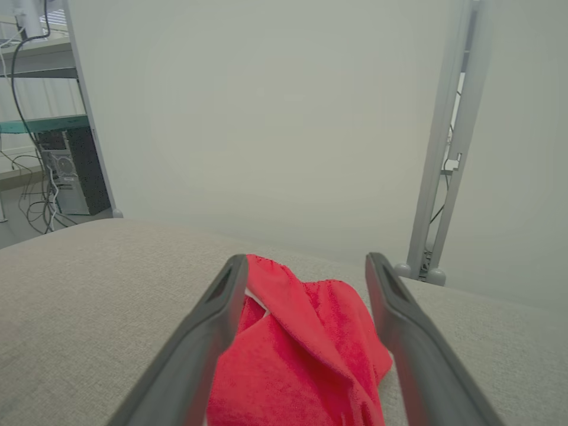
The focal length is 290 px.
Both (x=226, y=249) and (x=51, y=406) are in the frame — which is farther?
(x=226, y=249)

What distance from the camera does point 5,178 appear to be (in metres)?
1.88

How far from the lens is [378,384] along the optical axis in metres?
0.23

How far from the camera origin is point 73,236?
1.758ft

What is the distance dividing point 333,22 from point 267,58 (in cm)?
16.4

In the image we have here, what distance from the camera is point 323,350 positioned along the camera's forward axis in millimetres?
179

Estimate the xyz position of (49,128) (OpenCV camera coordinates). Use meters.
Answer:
(-0.960, -0.348, 1.222)

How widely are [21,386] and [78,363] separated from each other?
4.3 cm

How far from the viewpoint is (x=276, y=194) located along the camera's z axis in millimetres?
769

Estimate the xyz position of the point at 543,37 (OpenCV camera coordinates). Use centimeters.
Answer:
(43.0, -29.3, 44.2)

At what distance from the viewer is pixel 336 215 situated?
71.4 centimetres

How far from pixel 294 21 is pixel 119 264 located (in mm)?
569

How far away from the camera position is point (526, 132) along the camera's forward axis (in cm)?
49.5

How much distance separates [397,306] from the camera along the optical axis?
0.08 m

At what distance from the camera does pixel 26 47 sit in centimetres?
92.3

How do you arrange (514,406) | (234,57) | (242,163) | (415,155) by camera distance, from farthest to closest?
(242,163) → (234,57) → (415,155) → (514,406)

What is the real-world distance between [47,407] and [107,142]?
934 millimetres

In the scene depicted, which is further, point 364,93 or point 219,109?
point 219,109

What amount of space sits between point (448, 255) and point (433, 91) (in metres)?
0.35

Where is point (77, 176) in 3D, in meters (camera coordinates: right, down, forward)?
(-0.924, -0.165, 1.343)

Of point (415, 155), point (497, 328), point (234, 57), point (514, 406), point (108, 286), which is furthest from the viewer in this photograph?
point (234, 57)

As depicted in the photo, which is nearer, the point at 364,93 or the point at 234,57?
the point at 364,93

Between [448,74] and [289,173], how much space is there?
394 millimetres
